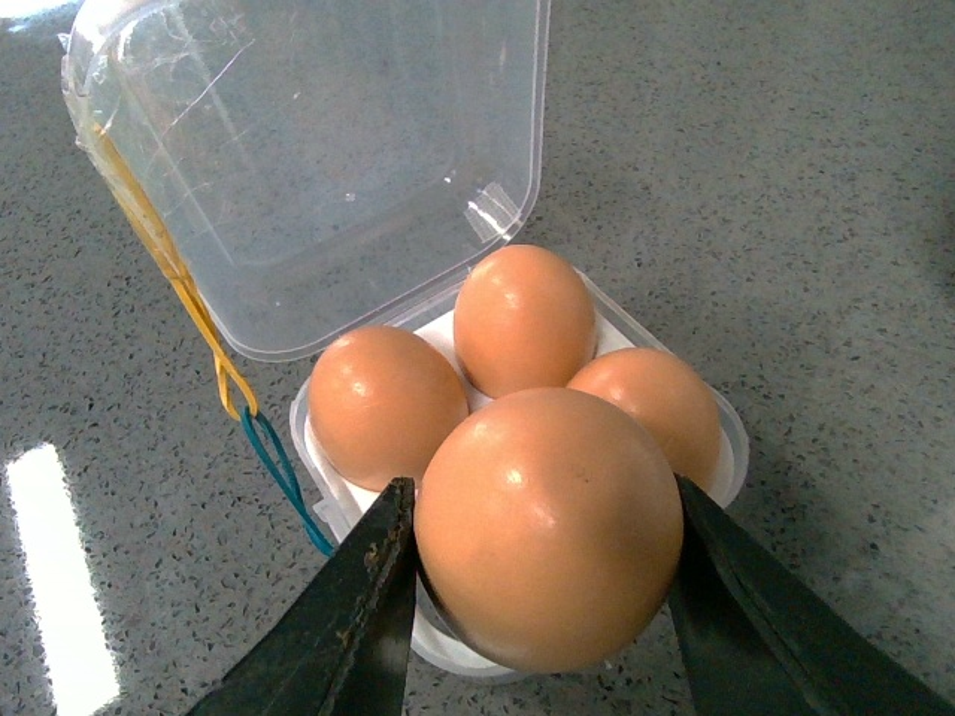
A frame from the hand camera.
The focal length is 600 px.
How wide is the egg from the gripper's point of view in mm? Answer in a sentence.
The egg is roughly 39 mm across.

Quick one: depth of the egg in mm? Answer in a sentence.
From where the picture was taken, the egg is about 76 mm away.

